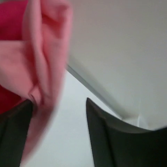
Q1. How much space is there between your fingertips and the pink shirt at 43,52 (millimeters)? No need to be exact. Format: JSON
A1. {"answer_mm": 53}

